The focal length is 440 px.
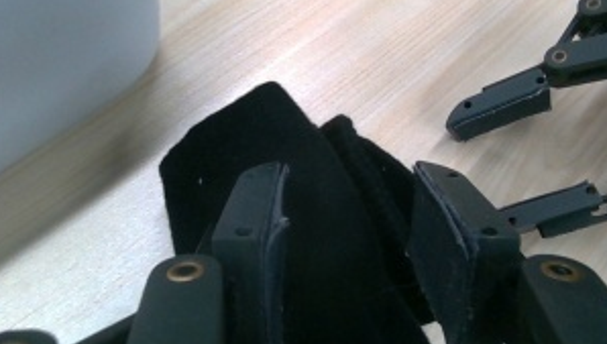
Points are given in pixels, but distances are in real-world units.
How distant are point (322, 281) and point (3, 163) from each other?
0.362 ft

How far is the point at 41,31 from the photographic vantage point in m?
0.108

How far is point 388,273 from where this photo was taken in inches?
5.48

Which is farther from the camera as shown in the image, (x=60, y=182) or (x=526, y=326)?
(x=60, y=182)

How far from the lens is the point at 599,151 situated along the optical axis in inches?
8.40

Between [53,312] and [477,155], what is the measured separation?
17.5 cm

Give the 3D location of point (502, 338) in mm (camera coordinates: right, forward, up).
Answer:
(34, 76, -29)

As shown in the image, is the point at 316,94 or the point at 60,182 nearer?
the point at 60,182

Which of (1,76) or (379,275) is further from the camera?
(379,275)

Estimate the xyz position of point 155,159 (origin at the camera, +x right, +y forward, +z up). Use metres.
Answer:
(-0.055, 0.165, 0.005)

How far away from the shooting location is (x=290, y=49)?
0.638ft

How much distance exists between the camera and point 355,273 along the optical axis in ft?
0.430

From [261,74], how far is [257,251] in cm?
12.7

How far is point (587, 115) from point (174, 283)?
22.8 centimetres

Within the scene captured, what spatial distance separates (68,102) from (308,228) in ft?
0.286

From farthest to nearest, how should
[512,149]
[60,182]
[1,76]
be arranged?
[512,149]
[60,182]
[1,76]

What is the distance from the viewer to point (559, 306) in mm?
60

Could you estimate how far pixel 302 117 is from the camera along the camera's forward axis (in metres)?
0.171

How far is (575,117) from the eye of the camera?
218 mm

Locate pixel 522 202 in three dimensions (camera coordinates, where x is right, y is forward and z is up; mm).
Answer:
(80, 161, -11)

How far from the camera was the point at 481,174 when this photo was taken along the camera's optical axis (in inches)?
7.63

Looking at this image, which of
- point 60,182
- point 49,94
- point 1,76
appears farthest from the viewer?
point 60,182

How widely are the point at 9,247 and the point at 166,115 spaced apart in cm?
6.9
